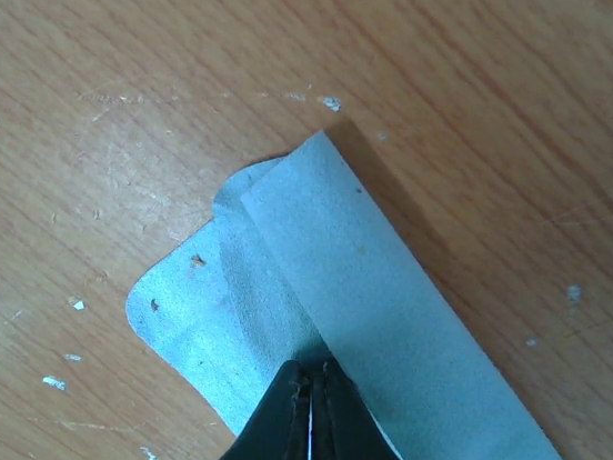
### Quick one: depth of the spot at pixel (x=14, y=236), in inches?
4 in

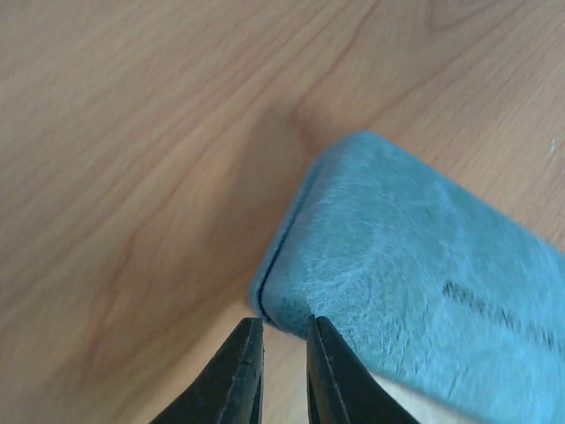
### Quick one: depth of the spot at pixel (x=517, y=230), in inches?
5 in

